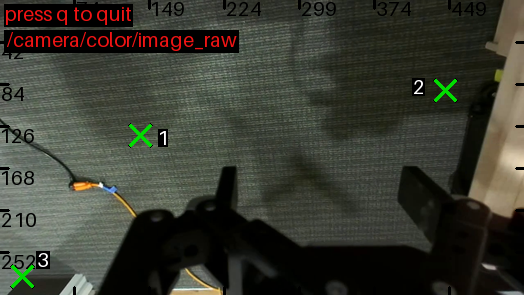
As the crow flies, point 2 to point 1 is 95 cm.
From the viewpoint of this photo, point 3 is 141 cm away.
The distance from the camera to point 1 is 100 cm.
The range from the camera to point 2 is 85 cm.
